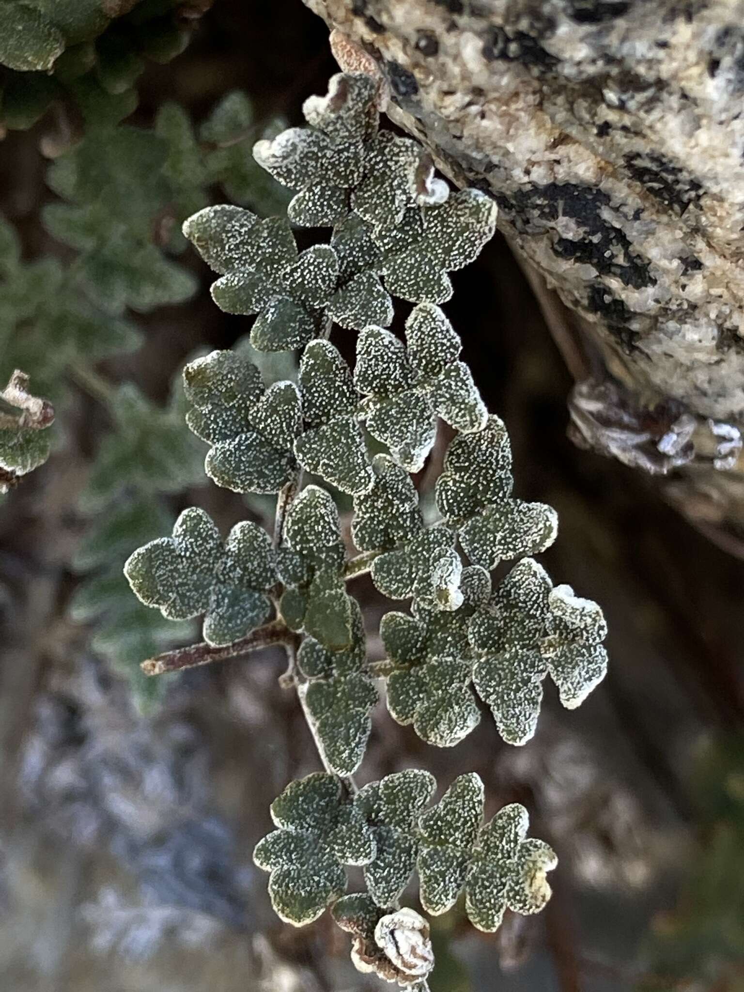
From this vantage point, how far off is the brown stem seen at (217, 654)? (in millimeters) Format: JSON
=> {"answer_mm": 90}
